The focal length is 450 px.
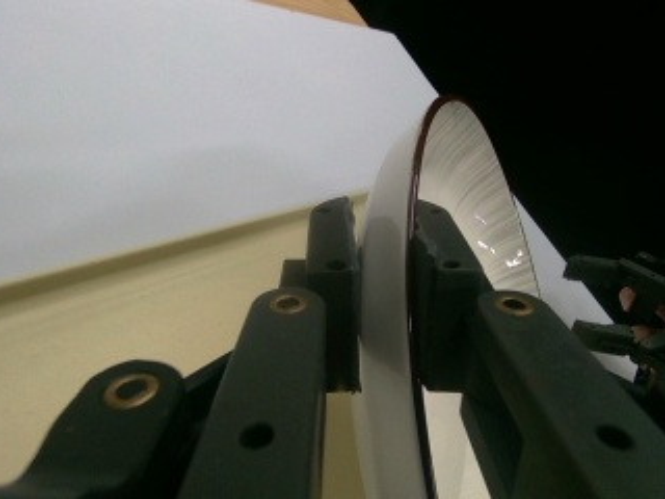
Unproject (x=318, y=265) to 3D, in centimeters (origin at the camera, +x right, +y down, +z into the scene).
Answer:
(-0.3, 0.3, 8.7)

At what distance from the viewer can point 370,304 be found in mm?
96

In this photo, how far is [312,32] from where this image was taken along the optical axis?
48.1cm

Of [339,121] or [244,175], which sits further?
[339,121]

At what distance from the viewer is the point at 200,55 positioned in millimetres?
334

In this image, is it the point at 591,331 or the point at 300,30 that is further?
the point at 300,30

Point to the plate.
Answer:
[456, 208]

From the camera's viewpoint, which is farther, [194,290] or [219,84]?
[219,84]

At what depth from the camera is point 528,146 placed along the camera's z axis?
1046 millimetres

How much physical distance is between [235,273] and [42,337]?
0.300 feet

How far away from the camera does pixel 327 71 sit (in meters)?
0.445

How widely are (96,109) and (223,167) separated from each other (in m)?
0.074

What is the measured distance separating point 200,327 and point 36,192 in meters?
0.093

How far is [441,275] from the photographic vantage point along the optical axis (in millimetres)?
82

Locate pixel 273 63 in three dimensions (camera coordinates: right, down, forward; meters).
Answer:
(-0.051, -0.161, 0.392)

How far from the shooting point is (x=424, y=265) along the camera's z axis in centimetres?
8.8

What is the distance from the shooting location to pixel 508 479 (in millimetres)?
65
